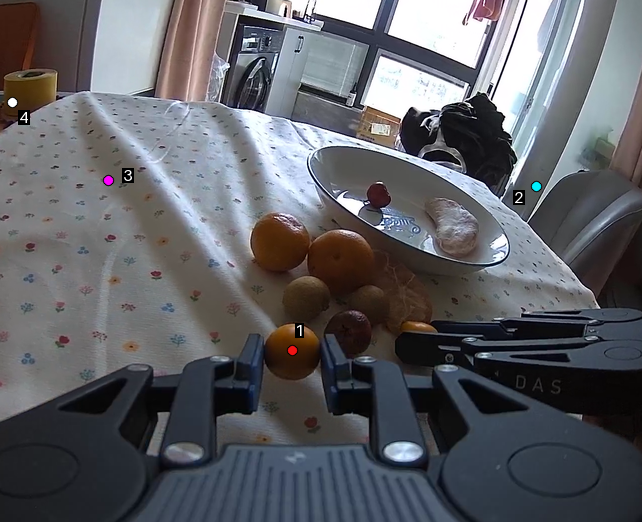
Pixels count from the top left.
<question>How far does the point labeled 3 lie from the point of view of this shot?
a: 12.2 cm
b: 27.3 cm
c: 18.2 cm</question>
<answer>b</answer>
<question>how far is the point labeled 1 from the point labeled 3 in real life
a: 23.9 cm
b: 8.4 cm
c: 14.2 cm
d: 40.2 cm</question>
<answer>a</answer>
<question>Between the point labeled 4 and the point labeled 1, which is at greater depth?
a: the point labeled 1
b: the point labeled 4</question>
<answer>b</answer>
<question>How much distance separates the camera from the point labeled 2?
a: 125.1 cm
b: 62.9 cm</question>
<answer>a</answer>
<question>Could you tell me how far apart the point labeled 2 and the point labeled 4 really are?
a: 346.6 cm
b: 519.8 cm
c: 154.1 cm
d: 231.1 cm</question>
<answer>c</answer>
